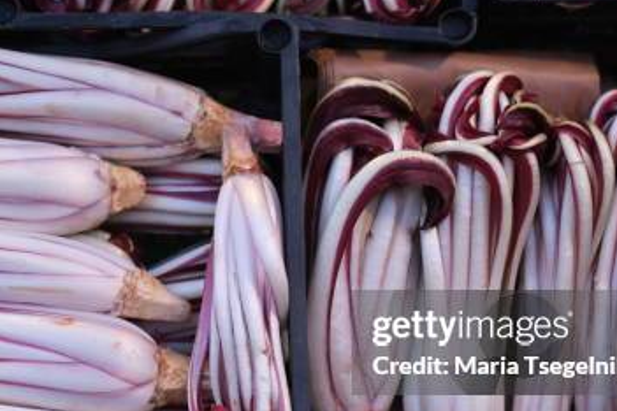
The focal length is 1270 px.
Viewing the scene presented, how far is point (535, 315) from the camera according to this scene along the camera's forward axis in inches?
86.7

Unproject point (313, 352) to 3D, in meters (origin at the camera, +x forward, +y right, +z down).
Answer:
(2.12, 0.01, 0.25)

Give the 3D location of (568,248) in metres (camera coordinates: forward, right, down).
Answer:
(2.17, 0.44, 0.07)

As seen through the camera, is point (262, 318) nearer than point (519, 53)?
Yes

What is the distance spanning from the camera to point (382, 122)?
218 cm

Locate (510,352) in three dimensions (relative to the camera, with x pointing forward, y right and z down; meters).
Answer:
(2.22, 0.35, 0.26)

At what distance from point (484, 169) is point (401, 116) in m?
0.17

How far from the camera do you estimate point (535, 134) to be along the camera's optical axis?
85.1 inches

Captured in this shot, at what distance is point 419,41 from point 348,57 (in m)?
0.13

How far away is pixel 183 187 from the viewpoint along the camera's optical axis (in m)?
2.19

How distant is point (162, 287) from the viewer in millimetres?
2111

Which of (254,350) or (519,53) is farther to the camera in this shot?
(519,53)

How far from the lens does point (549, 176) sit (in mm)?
2214

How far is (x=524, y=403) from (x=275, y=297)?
489 mm

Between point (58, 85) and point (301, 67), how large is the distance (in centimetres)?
46

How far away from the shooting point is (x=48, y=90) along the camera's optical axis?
6.93 ft

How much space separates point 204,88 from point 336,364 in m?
0.64

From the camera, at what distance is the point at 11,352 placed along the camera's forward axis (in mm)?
2010

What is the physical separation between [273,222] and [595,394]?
639 mm

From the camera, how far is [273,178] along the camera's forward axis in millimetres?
2291
